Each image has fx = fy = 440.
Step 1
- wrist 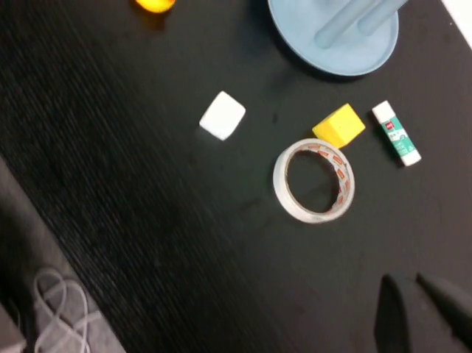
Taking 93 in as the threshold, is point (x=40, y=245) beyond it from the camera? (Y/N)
N.
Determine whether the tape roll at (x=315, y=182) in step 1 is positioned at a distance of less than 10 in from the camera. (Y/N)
N.
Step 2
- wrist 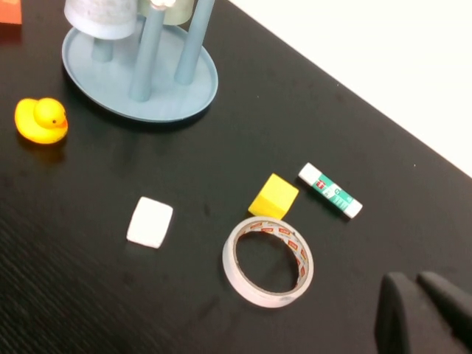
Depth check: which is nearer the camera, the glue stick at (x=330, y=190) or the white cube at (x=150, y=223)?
The white cube.
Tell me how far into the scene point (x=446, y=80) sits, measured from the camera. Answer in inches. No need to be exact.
25 in.
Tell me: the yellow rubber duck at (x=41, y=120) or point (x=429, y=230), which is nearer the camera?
The yellow rubber duck at (x=41, y=120).
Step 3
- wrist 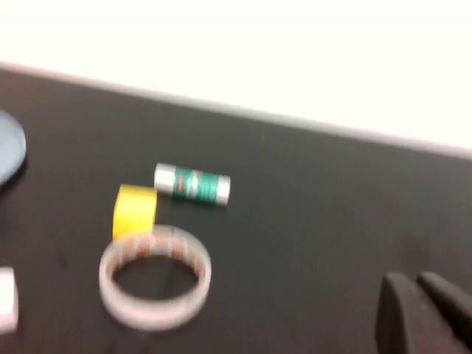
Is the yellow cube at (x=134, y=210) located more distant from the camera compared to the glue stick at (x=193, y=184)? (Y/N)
N.
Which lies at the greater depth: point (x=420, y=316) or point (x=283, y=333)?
Point (x=283, y=333).
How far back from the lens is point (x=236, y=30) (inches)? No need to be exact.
25 in.
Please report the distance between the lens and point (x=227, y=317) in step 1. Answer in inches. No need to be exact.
18 in.
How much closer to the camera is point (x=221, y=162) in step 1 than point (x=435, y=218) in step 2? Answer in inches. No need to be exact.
5 in.
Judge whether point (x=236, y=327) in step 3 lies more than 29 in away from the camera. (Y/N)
N.
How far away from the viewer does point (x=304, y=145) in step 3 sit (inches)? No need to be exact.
25 in.
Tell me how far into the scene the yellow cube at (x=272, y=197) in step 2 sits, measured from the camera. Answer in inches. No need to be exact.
19 in.
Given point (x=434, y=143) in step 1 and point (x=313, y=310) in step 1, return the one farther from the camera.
Point (x=434, y=143) in step 1.
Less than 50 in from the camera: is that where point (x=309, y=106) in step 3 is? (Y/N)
Y.
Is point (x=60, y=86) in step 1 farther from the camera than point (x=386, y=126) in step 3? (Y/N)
N.
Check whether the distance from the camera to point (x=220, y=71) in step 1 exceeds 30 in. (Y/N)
N.
